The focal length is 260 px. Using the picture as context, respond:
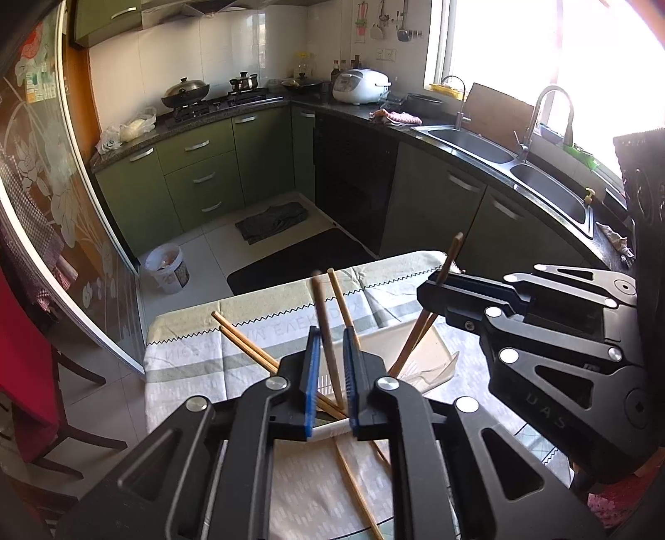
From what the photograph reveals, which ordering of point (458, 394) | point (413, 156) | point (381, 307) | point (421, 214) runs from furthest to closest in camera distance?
point (421, 214) > point (413, 156) > point (381, 307) > point (458, 394)

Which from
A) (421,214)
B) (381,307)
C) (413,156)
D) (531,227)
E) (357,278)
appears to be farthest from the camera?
(421,214)

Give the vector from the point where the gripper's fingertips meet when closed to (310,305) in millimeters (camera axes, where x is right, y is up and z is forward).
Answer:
(-32, -18, 282)

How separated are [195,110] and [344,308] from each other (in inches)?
66.55

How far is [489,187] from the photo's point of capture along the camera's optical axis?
2.220 ft

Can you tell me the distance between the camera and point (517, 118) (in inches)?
31.23

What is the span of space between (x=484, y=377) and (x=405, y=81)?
1.616m

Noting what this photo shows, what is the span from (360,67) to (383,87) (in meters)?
0.434

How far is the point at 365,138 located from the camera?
1029 millimetres

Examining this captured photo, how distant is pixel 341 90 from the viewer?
1.157m

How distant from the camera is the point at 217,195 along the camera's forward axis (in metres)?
1.498

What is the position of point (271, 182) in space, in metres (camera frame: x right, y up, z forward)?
(-0.413, 0.632, 1.695)

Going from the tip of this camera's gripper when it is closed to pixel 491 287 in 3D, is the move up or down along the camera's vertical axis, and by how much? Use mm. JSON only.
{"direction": "up", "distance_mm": 27}

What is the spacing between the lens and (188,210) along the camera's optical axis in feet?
4.681

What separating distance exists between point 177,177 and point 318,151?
2.813 ft

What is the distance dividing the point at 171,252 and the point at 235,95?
3.640ft

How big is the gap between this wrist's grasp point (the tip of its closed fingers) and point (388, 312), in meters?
0.290

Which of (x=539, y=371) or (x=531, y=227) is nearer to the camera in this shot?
(x=539, y=371)

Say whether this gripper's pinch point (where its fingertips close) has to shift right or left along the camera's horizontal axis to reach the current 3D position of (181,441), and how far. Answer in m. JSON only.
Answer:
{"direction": "left", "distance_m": 0.039}

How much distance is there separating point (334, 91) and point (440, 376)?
1502 mm

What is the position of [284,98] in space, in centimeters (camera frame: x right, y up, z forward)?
(-28.9, 110.4, 133.9)

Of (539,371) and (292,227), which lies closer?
(539,371)

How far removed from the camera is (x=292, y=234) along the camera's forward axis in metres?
1.630

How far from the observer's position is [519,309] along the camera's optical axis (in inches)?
4.04

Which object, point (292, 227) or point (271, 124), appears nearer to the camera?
point (271, 124)

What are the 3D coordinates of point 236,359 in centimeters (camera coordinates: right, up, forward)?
(-13.7, -12.9, 34.3)

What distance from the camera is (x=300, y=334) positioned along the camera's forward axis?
1.237 feet
